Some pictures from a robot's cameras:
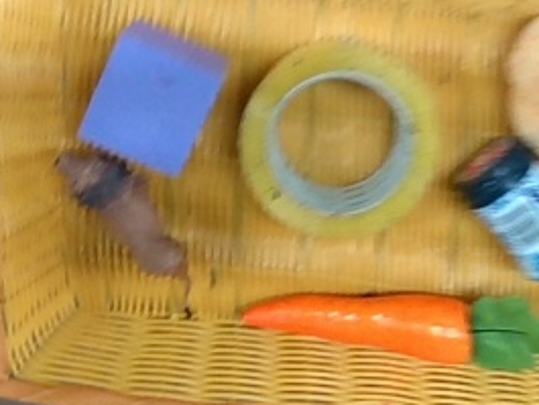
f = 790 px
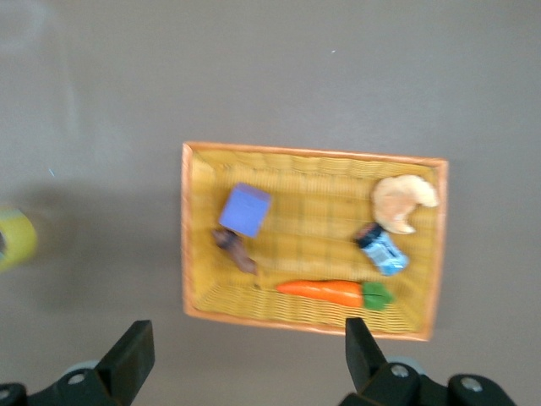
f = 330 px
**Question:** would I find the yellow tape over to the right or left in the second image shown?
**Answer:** left

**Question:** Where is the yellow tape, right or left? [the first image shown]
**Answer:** right

